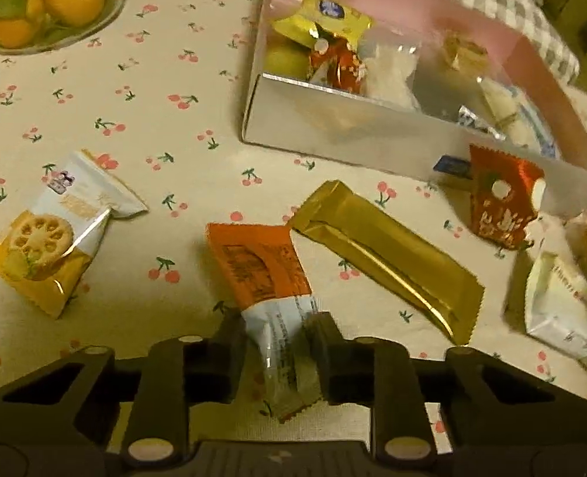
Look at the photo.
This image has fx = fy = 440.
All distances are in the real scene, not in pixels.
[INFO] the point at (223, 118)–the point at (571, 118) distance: 270 mm
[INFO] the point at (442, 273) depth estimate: 206 mm
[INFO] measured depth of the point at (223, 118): 242 mm
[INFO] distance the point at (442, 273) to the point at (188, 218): 126 mm
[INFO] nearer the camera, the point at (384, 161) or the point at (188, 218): the point at (188, 218)
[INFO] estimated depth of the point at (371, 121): 215 mm
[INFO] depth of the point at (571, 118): 289 mm
